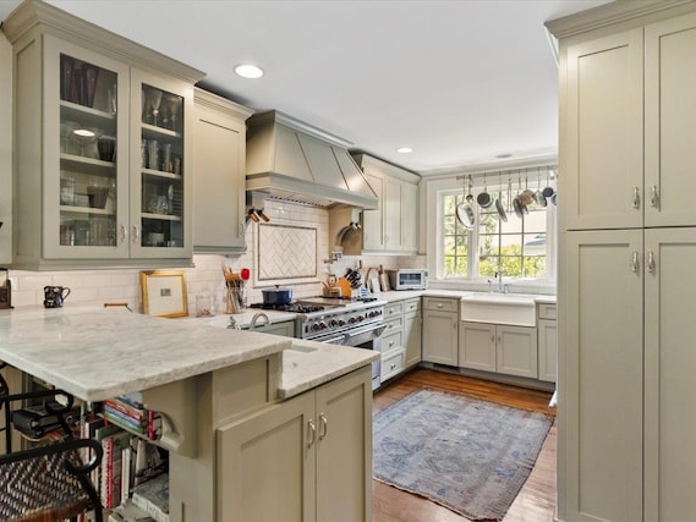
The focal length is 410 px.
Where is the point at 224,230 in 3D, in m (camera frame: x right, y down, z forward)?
(-0.85, -0.21, 2.78)

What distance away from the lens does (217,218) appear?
8.95 feet

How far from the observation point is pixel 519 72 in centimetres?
249

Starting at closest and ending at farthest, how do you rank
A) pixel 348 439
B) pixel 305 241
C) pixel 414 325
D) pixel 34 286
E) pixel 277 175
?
pixel 348 439, pixel 34 286, pixel 277 175, pixel 305 241, pixel 414 325

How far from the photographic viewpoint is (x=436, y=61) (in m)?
2.32

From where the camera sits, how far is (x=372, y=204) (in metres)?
4.10

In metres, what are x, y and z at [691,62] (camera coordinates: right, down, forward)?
(1.41, -0.82, 1.76)

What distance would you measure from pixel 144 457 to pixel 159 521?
221mm

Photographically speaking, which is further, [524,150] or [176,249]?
[524,150]

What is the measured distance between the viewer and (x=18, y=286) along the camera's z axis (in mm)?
2072

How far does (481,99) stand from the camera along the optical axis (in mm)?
2906

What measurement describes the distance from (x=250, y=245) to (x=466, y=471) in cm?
229

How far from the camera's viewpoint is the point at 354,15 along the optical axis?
187cm

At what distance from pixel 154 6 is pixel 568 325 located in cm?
238

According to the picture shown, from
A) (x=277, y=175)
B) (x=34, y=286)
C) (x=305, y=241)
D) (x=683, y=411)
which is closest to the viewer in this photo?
(x=683, y=411)

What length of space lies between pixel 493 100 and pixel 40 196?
279cm

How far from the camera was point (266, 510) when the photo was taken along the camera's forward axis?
1.15m

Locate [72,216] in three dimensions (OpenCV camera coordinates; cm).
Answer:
(-135, -21, 196)

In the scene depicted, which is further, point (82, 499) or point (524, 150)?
point (524, 150)

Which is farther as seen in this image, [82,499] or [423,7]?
[423,7]

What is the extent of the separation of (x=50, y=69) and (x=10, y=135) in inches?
17.0

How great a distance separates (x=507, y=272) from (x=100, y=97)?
4.42 m

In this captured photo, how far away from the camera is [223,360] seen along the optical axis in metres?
0.99
